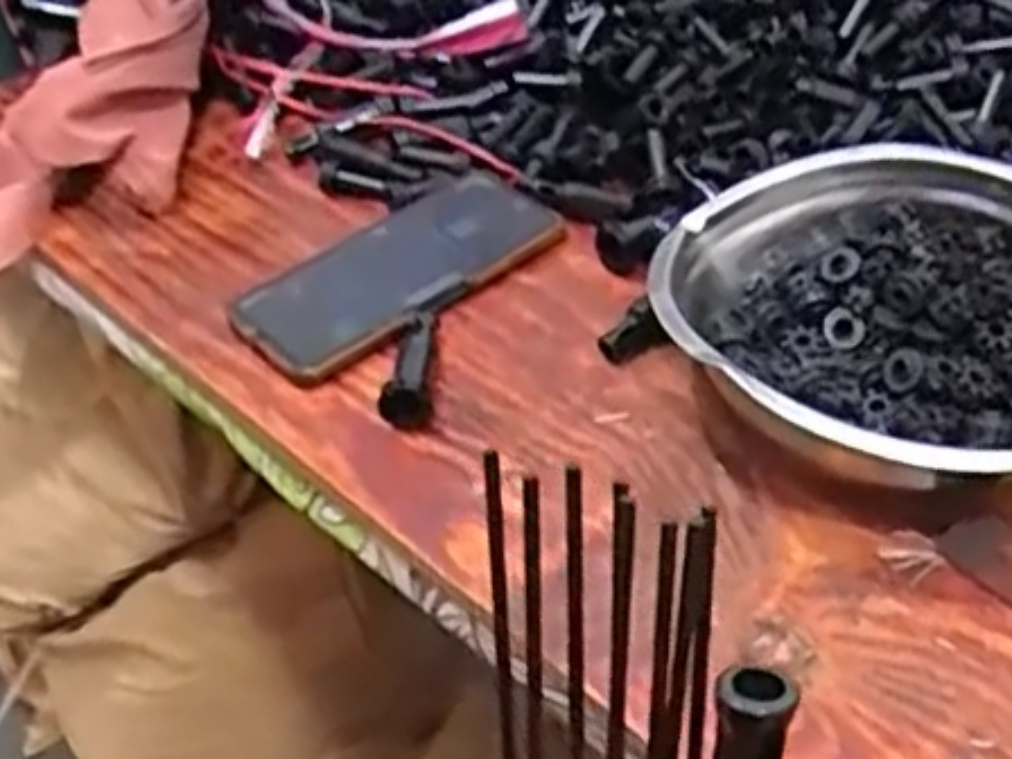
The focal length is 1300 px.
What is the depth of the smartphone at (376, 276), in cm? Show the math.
Edges: (258, 350), (530, 197)
Real size across the line of sight ≈ 15.6 cm
Size in pixels = √((530 − 258)² + (350 − 197)²) = 312 px
Depth = focal length × real size / size in pixels = 1300 × 15.6 / 312 = 65.0 cm
